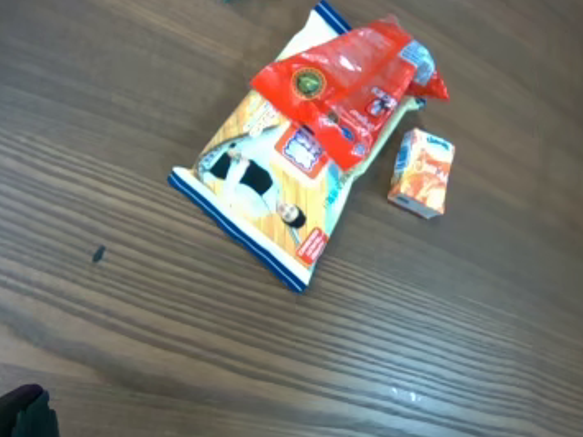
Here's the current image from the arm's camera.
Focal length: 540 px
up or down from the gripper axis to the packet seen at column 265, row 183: Down
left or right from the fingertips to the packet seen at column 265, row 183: Left
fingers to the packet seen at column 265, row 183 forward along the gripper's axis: 0.312 meters
